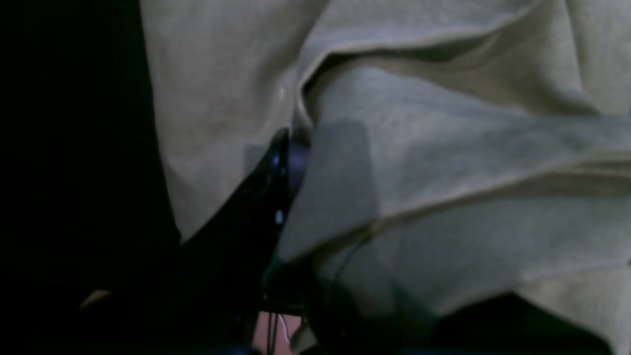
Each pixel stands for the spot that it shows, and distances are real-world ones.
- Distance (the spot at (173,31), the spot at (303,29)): 5.5 cm
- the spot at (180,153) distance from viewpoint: 13.9 cm
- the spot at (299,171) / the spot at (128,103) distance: 11.9 cm
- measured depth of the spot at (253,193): 8.0 cm
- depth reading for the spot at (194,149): 13.7 cm
